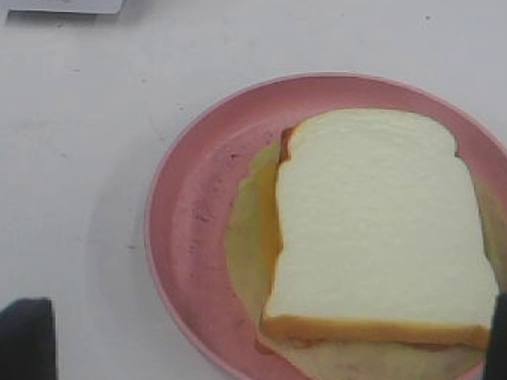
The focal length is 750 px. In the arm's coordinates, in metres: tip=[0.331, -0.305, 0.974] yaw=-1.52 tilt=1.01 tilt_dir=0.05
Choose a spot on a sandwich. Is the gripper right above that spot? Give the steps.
Sandwich: pixel (377, 224)
Where the gripper would land: below the image
Gap right in the image ~ 0.058 m
Gap up in the image ~ 0.144 m
Image right, in the arm's axes = (cos(yaw), sin(yaw)) = (cos(-1.52), sin(-1.52)) = (0.051, -0.999)
Image up, in the arm's axes = (-sin(yaw), cos(yaw)) = (0.999, 0.051)
Move = gap right * image right + gap up * image up = 0.058 * (0.051, -0.999) + 0.144 * (0.999, 0.051) = (0.147, -0.051) m
Goal = tip + move = (0.331, -0.305) + (0.147, -0.051) = (0.478, -0.356) m
Length of the move = sqrt(0.147**2 + (-0.051)**2) = 0.156 m
Lined up (within 0.02 m)? 0.156 >= 0.02, so no
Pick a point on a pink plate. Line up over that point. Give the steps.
Pink plate: pixel (188, 230)
Where the gripper would land: below the image
Gap right in the image ~ -0.038 m
Gap up in the image ~ 0.169 m
Image right, in the arm's axes = (cos(yaw), sin(yaw)) = (cos(-1.52), sin(-1.52)) = (0.051, -0.999)
Image up, in the arm's axes = (-sin(yaw), cos(yaw)) = (0.999, 0.051)
Move = gap right * image right + gap up * image up = -0.038 * (0.051, -0.999) + 0.169 * (0.999, 0.051) = (0.167, 0.047) m
Goal = tip + move = (0.331, -0.305) + (0.167, 0.047) = (0.498, -0.258) m
Length of the move = sqrt(0.167**2 + 0.047**2) = 0.173 m
Lined up to begin with (within 0.02 m)? 0.173 >= 0.02, so no
